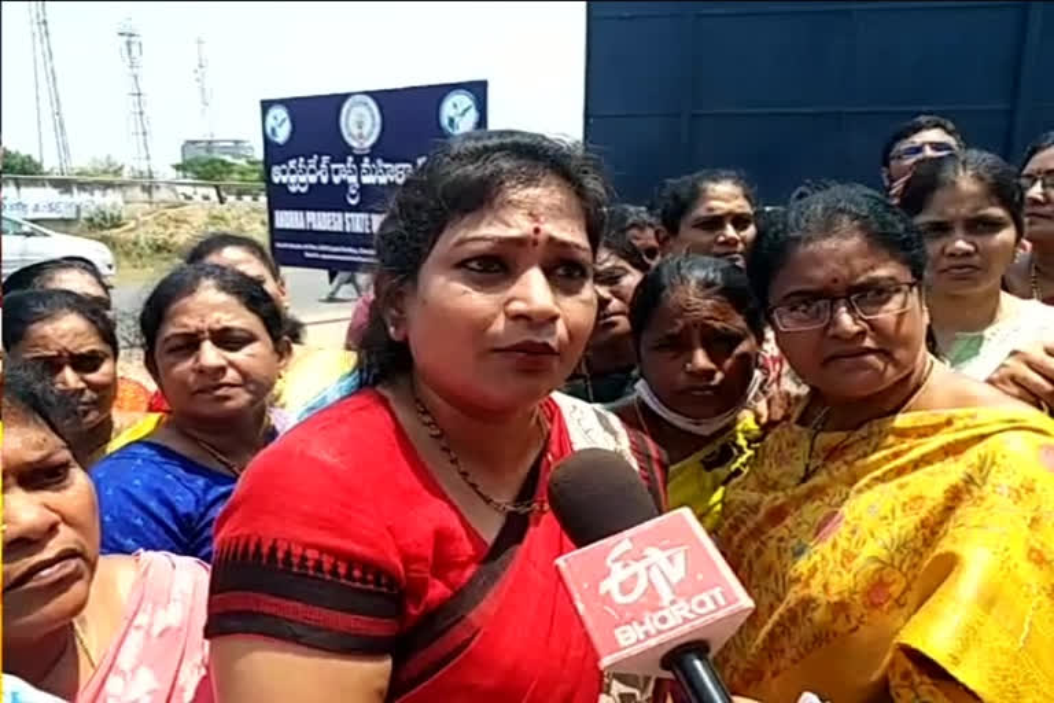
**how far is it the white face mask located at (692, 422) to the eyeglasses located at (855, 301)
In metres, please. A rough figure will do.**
0.3 m.

